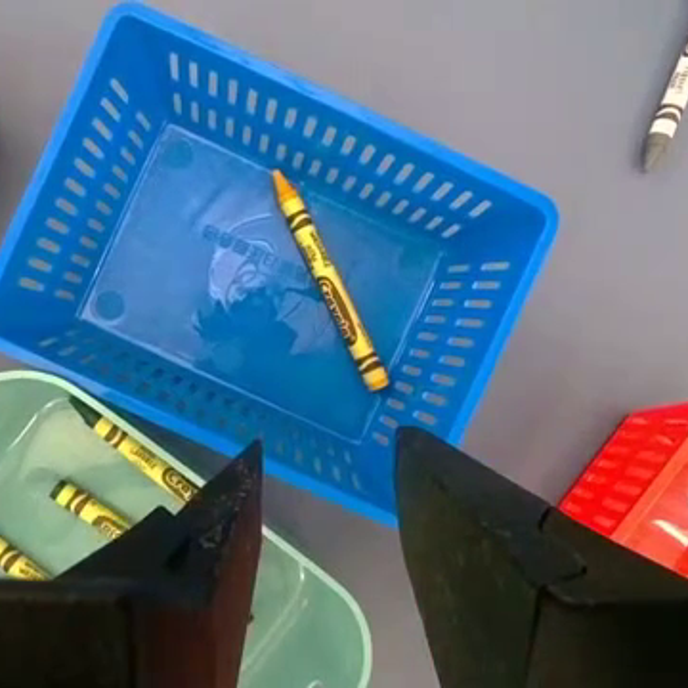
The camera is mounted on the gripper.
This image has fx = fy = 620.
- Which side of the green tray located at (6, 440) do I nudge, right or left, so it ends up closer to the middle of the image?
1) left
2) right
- 1
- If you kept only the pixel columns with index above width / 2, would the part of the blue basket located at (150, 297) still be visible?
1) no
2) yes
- 1
